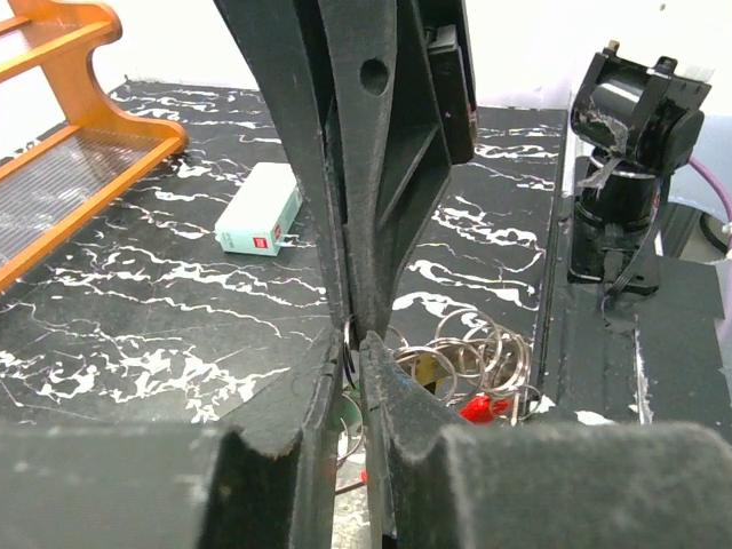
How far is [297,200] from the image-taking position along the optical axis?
1.658 feet

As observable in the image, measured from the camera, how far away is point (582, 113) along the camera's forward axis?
0.404 meters

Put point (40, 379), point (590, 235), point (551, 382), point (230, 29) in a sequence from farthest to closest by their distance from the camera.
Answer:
1. point (590, 235)
2. point (40, 379)
3. point (551, 382)
4. point (230, 29)

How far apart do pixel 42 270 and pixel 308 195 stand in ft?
1.441

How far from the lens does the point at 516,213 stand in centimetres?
49.3

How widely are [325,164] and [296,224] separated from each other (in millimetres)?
360

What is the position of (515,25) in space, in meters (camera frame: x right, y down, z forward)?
(0.192, -0.320, 0.638)

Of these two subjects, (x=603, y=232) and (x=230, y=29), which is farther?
(x=603, y=232)

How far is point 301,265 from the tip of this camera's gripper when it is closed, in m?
0.310

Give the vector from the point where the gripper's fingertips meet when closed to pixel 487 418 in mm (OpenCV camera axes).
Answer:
(85, 75, 175)

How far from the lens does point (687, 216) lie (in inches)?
18.64

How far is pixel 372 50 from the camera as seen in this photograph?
131 mm

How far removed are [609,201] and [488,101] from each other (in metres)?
0.329

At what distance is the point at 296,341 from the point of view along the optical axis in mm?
388

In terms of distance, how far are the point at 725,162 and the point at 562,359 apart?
351mm

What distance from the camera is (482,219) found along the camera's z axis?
488 mm

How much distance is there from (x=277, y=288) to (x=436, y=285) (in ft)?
0.452

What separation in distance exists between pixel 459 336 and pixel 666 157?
21.1cm

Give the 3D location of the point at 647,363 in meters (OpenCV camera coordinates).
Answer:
(0.200, 0.063, 0.351)

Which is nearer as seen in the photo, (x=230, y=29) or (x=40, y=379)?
(x=230, y=29)

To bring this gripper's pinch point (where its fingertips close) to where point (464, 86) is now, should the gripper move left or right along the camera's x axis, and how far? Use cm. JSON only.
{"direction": "right", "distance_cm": 3.8}

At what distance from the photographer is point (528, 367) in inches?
13.90

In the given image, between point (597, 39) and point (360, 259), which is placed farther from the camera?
point (597, 39)

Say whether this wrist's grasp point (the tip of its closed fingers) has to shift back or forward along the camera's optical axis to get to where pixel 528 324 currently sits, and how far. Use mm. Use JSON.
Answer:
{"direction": "forward", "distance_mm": 237}

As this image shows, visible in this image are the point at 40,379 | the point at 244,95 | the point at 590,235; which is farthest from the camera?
the point at 244,95

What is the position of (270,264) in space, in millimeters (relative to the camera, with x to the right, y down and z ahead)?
(-89, -9, 458)

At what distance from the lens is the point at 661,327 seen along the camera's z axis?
1.227 feet
